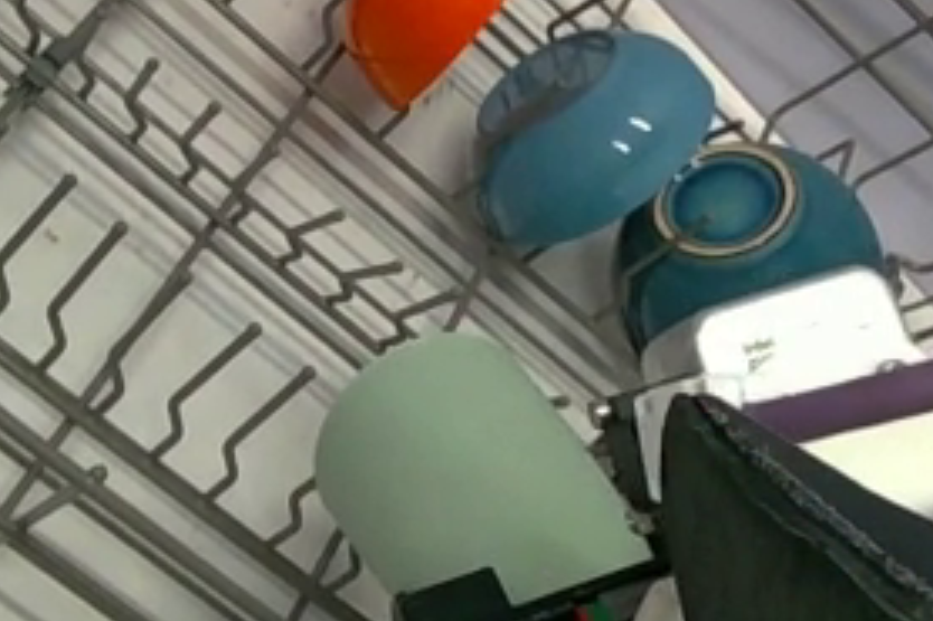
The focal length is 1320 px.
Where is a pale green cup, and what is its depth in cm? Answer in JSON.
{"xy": [451, 471], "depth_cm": 36.7}
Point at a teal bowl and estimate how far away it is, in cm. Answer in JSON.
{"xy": [756, 219], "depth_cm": 55.7}
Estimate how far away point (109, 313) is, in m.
0.516
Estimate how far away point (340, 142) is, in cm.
58.4
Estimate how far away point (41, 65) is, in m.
0.508
